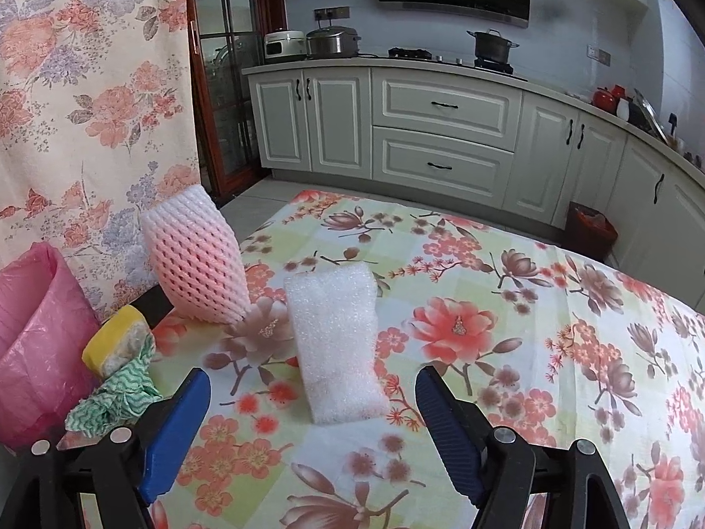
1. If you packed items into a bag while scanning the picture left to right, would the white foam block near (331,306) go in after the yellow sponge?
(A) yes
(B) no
(A)
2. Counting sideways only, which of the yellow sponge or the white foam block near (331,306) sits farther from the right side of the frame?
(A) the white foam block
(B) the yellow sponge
(B)
